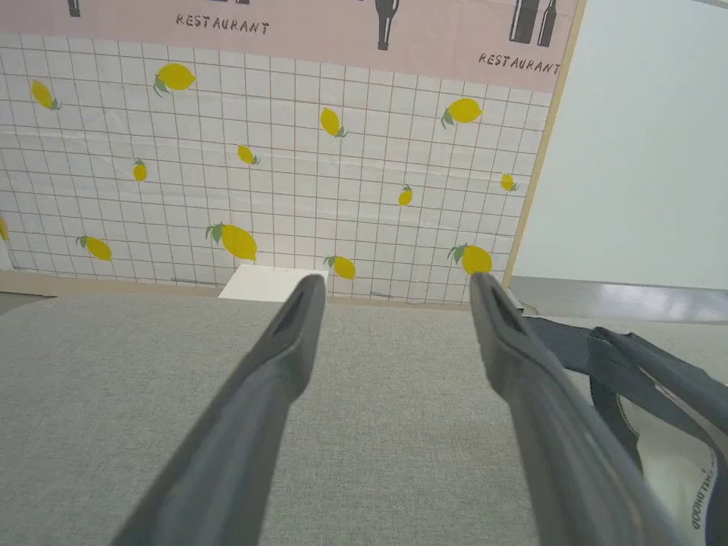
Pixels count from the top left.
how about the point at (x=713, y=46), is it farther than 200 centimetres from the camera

no

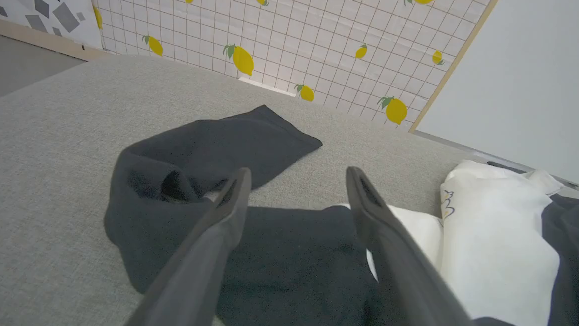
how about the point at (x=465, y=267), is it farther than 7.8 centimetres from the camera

yes

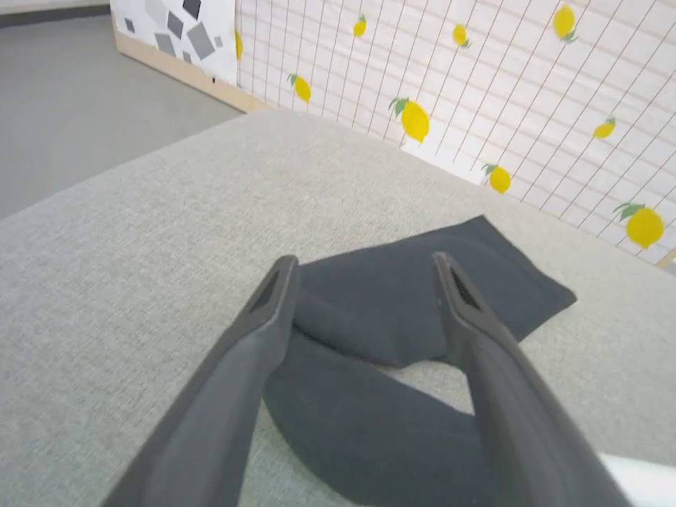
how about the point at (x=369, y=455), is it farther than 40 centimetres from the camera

no

